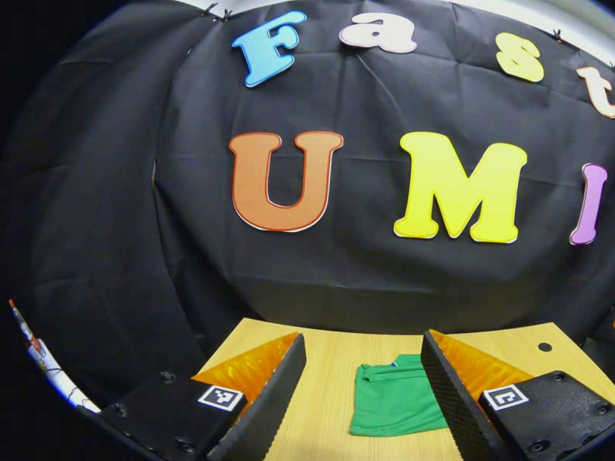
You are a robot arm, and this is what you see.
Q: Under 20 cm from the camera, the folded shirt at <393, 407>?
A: no
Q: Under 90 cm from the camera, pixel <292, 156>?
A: yes
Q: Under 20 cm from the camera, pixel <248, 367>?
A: yes
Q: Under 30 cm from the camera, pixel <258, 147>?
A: no
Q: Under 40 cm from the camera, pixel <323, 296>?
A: no
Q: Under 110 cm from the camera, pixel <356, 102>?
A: yes
